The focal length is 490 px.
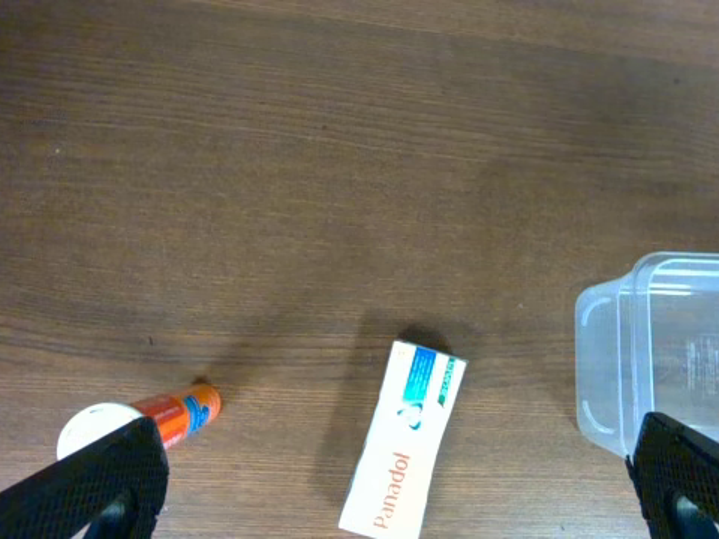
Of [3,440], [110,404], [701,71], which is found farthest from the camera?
[701,71]

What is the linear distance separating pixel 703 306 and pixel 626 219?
9.0 centimetres

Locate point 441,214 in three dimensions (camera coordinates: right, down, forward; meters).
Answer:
(0.062, -0.041, 0.361)

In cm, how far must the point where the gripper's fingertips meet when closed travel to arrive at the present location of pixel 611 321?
25.3

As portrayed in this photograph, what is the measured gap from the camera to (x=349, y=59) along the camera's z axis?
379mm

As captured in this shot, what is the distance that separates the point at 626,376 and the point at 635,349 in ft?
0.06

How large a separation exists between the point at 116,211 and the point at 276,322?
0.447 ft

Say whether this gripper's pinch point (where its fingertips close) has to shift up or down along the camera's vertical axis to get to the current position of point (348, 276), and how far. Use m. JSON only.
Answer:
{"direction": "up", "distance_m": 0.029}

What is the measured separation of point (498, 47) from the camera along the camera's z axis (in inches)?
15.17

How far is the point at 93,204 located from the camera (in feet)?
1.17

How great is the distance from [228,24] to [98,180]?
0.15 metres

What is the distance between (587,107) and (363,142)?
0.19 metres

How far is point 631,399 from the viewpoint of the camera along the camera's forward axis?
10.23 inches

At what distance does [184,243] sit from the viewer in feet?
1.16

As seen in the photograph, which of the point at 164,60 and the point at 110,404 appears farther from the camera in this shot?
the point at 164,60

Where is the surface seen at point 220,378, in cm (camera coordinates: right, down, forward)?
(-9.2, 7.3, 33.8)

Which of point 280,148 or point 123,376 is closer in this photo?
point 123,376

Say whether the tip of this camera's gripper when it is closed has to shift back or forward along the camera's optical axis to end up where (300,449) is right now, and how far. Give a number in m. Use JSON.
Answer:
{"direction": "forward", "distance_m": 0.237}

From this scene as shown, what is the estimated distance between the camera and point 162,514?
12.75 inches

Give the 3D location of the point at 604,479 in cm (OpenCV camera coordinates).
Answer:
(17.6, 15.2, 33.3)

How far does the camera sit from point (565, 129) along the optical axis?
1.231 ft

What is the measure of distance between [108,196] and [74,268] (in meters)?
0.05

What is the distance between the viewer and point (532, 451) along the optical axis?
0.34 metres

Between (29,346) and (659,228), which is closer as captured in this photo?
(29,346)

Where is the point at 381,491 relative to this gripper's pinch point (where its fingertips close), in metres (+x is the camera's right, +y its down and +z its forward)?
(0.006, 0.104, 0.205)

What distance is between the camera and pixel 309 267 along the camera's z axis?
352 millimetres

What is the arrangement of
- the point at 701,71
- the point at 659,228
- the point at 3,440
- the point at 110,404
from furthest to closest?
the point at 701,71
the point at 659,228
the point at 3,440
the point at 110,404
